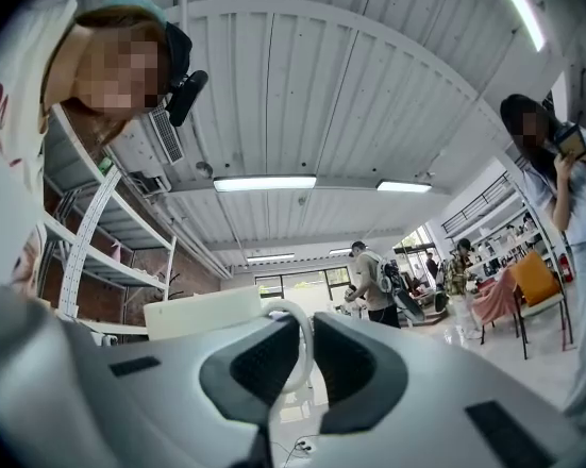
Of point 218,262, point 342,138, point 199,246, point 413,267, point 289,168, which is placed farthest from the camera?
point 413,267

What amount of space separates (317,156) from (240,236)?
246.8 cm

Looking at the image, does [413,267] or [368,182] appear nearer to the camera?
[368,182]

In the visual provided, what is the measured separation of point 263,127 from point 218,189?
0.885 m

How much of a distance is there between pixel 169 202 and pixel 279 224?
2084 millimetres

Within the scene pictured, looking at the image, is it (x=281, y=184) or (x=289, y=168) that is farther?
(x=289, y=168)

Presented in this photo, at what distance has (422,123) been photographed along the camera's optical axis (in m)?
1.548

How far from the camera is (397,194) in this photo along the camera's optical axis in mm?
2905

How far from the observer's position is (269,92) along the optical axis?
4.162 ft

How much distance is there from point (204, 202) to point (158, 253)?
1113mm

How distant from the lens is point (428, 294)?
4.306 m

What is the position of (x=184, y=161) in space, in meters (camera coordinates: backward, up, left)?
(-1.793, 0.946, 1.427)

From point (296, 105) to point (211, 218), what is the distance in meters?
2.420

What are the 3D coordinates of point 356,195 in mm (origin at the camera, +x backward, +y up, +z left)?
(-2839, 737, -1198)

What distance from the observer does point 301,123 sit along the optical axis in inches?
63.23

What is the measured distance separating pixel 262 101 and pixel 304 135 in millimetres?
625

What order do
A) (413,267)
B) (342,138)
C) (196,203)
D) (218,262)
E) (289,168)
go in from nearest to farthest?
(342,138)
(289,168)
(196,203)
(218,262)
(413,267)

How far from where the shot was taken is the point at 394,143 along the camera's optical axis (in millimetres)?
1857

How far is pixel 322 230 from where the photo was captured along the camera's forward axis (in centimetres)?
387.8

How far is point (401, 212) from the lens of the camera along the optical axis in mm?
3574

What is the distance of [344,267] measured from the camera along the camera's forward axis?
17.549 feet

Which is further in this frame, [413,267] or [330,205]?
[413,267]

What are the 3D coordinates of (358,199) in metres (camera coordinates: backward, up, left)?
(-2.968, 0.687, -1.295)
